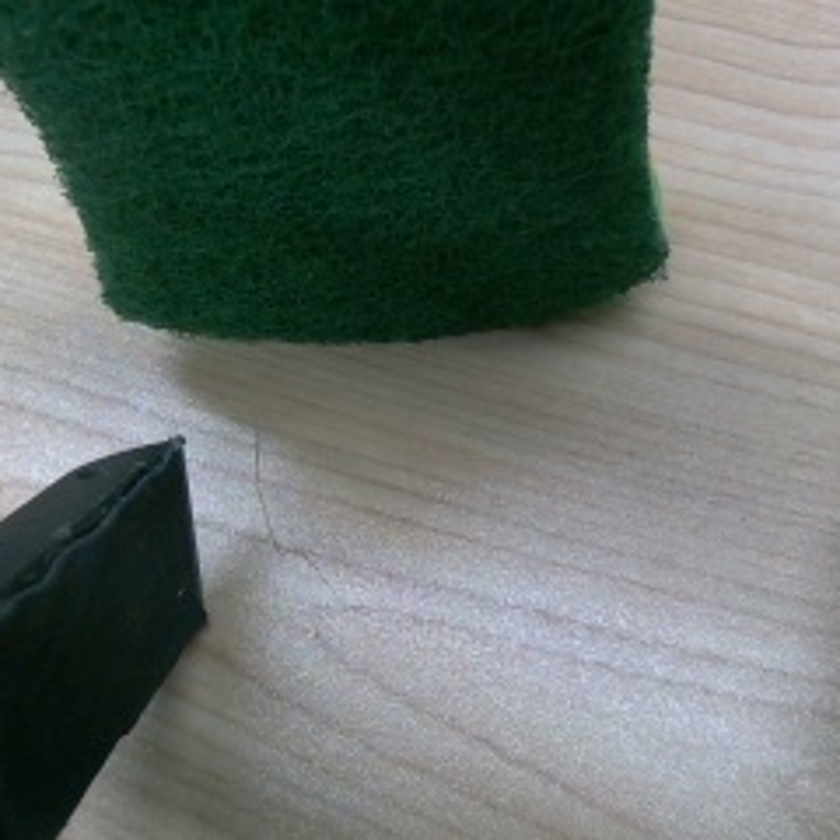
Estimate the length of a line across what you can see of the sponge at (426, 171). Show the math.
Actual size ≈ 6.4 cm
Edges: (61, 171), (649, 171)
Size in the image = 649 − 61 = 588 px
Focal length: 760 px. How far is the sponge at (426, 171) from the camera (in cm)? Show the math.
Distance from the camera = focal length × actual size ÷ size in the image = 760 × 6.4 ÷ 588 = 8.3 cm
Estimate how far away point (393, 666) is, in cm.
9.3
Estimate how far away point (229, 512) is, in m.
0.102
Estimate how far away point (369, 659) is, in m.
0.094
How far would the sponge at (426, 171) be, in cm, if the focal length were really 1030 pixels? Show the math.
Distance from the camera = focal length × actual size ÷ size in the image = 1030 × 6.4 ÷ 588 = 11.2 cm
